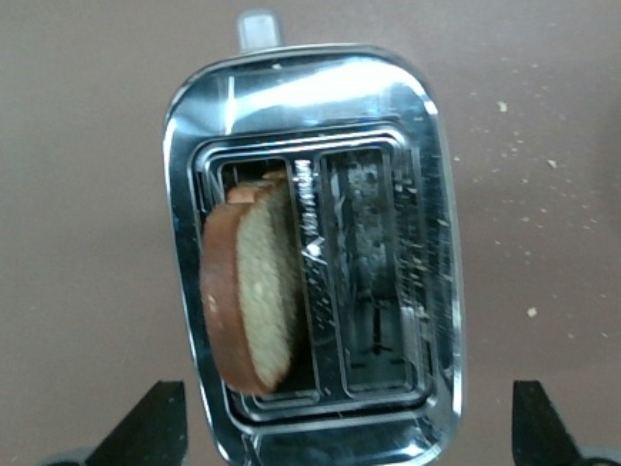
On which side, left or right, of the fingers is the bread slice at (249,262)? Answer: left
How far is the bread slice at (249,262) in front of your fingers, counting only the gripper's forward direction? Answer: approx. 0.11 meters
